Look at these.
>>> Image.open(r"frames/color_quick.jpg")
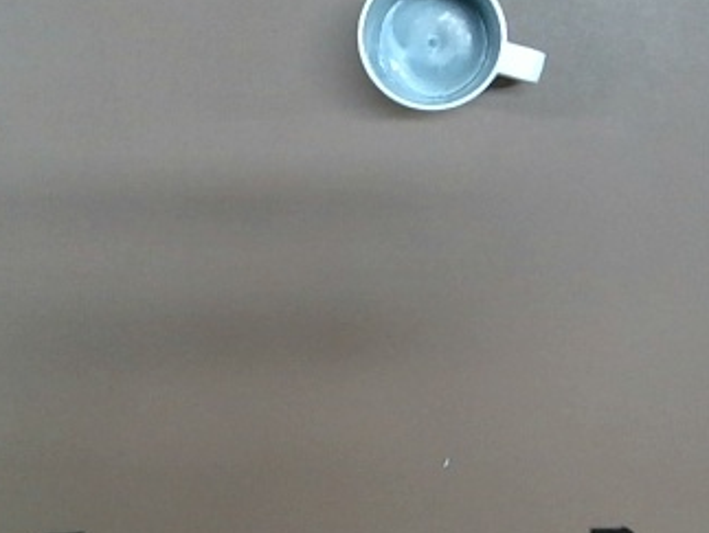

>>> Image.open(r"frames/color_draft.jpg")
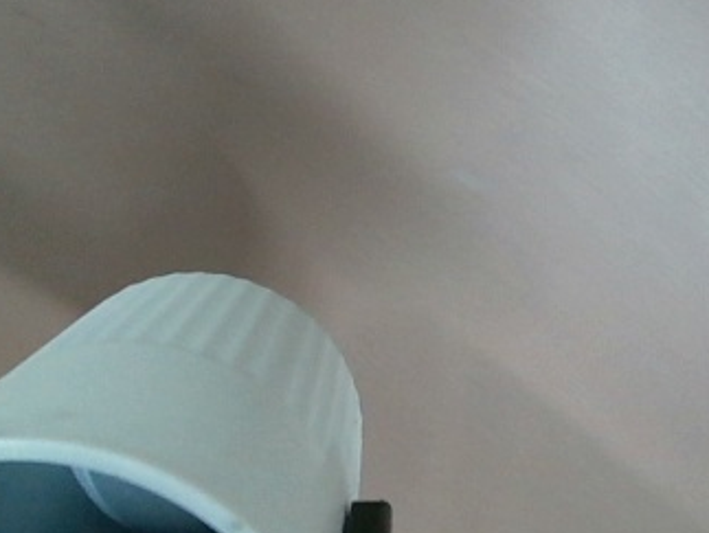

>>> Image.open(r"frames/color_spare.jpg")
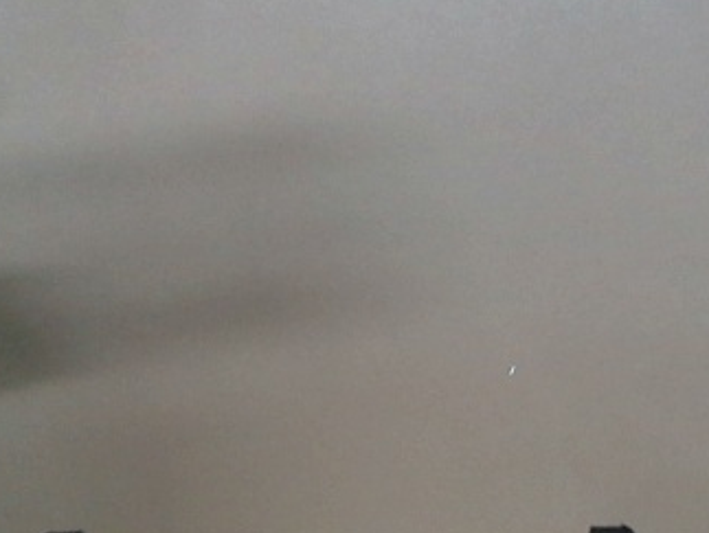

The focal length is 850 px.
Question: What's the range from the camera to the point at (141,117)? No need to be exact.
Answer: 56cm

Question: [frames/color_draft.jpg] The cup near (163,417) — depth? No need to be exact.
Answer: 13cm

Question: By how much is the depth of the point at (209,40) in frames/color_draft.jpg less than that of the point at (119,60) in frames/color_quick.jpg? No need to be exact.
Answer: 32cm

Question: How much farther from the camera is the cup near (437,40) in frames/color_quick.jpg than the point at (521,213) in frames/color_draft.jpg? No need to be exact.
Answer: 27cm

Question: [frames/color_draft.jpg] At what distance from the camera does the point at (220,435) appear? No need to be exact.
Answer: 13cm

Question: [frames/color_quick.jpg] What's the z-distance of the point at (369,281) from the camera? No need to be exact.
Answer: 60cm

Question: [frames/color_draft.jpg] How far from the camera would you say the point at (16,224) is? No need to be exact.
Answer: 30cm

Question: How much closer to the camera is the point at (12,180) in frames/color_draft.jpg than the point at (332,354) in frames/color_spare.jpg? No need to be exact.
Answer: 32cm

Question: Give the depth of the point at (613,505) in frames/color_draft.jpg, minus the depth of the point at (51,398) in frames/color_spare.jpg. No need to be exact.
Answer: -32cm

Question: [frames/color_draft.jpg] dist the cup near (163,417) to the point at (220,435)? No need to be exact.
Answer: 1cm

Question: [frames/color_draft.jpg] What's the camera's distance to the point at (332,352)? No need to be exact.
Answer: 20cm

